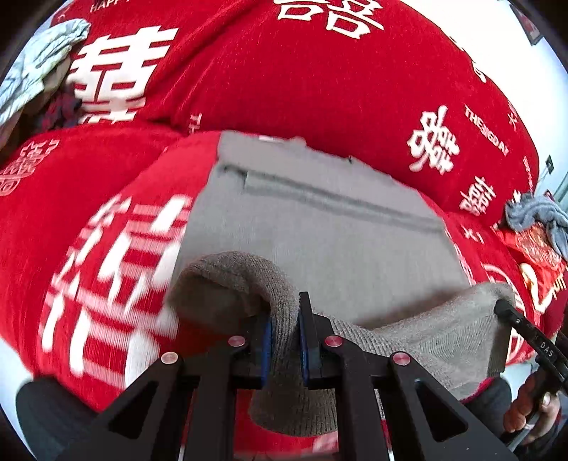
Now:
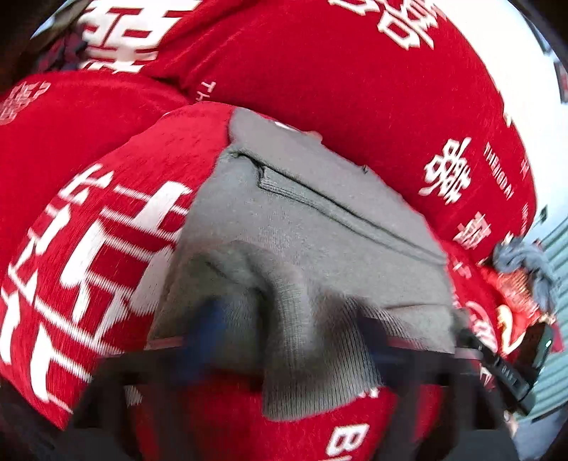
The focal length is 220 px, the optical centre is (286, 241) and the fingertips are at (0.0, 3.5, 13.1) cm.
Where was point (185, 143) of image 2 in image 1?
[184, 168]
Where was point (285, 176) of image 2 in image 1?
[265, 176]
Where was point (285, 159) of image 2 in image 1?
[265, 164]
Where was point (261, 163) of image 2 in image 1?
[244, 171]
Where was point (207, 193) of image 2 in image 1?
[202, 200]
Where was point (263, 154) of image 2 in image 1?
[245, 163]
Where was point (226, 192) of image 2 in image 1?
[217, 197]
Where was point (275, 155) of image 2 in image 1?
[256, 162]
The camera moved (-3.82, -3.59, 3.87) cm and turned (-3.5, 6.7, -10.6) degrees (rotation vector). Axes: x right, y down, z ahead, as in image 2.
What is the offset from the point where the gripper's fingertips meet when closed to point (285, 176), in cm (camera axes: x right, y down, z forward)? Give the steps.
In image 1: (265, 176)
Lens distortion: small
With the camera's turn undone = (265, 176) rotated by (3.5, -6.7, 10.6) degrees = (252, 155)
Parallax in x = 252 - 285 = -33 px
Pixels from centre = 252 - 286 = -34 px
Depth = (focal length * move right - pixels from centre * move ahead) / parallax = (220 * (-3.82) - (-34) * 3.87) / (-33) = (-840.4 - (-131.58)) / (-33) = -708.82 / (-33) = 21.5 cm
Right of the camera ≈ -0.1 cm
Down from the camera ≈ -6.6 cm
From the fingertips = (right, down, depth) - fingertips = (-0.1, -6.6, 21.5) - (0.0, 3.5, 13.1) = (-0.1, -10.1, 8.4) cm
Between the fingers? no
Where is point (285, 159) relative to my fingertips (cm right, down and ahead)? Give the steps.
In image 1: (265, 164)
Lens distortion: small
With the camera's turn undone = (265, 164) rotated by (3.5, -6.7, 10.6) degrees = (254, 142)
Parallax in x = 254 - 285 = -31 px
Pixels from centre = 254 - 286 = -32 px
Depth = (focal length * move right - pixels from centre * move ahead) / parallax = (220 * (-3.82) - (-32) * 3.87) / (-31) = (-840.4 - (-123.84)) / (-31) = -716.56 / (-31) = 23.1 cm
Right of the camera ≈ -0.1 cm
Down from the camera ≈ -9.1 cm
From the fingertips = (right, down, depth) - fingertips = (-0.1, -9.1, 23.1) - (0.0, 3.5, 13.1) = (-0.1, -12.6, 10.0) cm
Between the fingers? no
